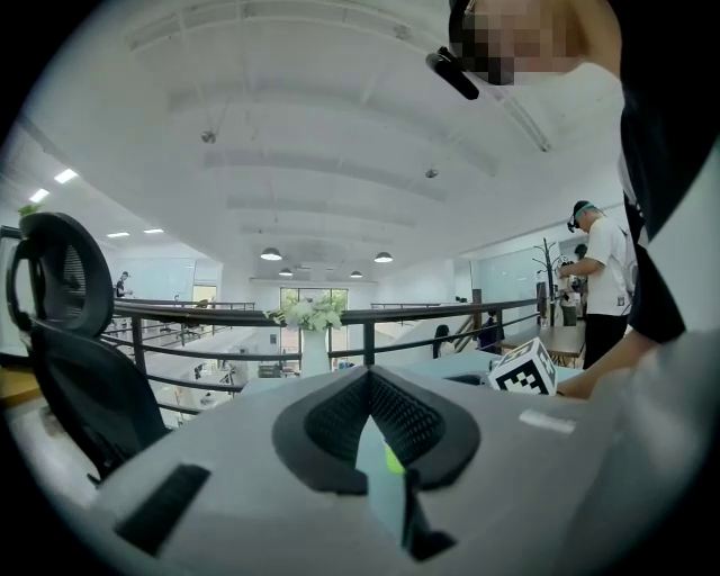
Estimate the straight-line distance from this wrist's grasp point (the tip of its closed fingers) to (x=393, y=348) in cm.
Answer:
96.8

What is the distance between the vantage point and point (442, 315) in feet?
3.71

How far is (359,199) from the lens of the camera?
3.97m

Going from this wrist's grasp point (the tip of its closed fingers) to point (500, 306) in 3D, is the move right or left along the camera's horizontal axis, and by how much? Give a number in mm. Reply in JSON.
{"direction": "right", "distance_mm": 1329}

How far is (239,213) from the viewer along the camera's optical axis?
3812 mm

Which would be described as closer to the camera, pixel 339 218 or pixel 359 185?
pixel 359 185

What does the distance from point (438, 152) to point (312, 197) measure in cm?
292.9

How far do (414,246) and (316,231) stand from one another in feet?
10.29

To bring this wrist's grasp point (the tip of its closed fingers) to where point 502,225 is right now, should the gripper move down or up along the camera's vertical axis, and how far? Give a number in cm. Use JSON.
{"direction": "up", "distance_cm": 119.1}

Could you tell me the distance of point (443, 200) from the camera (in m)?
3.83

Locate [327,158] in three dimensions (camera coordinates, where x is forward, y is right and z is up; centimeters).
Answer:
(269.6, -69.0, 236.4)

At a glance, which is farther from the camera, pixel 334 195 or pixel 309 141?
pixel 334 195

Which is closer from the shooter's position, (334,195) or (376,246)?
(334,195)

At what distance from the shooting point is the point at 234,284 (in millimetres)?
4731

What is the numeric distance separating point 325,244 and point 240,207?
2952 millimetres

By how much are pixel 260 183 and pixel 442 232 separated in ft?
14.88

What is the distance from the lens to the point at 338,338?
7317 mm

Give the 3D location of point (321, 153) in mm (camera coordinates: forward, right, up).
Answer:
(2563, -790, 2369)

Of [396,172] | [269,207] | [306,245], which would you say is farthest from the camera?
[306,245]

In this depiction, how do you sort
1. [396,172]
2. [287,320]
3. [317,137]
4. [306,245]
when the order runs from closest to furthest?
[287,320], [317,137], [396,172], [306,245]

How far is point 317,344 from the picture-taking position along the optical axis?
0.47m

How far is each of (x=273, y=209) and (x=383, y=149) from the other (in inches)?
113.84

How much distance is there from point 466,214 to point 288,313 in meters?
4.27

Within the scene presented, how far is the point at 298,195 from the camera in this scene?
363.5 centimetres

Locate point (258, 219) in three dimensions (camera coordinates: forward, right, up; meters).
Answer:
(4.096, -2.966, 1.801)

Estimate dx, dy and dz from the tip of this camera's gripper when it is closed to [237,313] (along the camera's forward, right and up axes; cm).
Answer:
(59.9, -62.7, -8.7)

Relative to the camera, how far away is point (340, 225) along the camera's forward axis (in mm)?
4913
